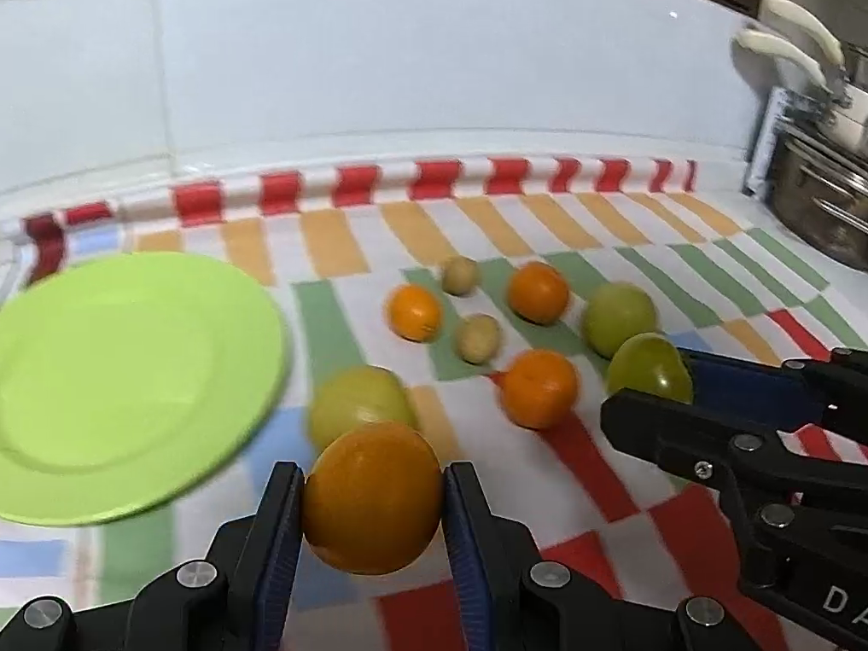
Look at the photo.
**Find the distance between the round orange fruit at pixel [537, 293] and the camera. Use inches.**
12.4 in

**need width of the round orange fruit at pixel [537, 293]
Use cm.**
4.0 cm

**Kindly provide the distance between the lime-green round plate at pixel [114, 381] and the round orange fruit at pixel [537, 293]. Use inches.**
10.2 in

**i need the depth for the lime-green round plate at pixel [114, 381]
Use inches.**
10.8 in

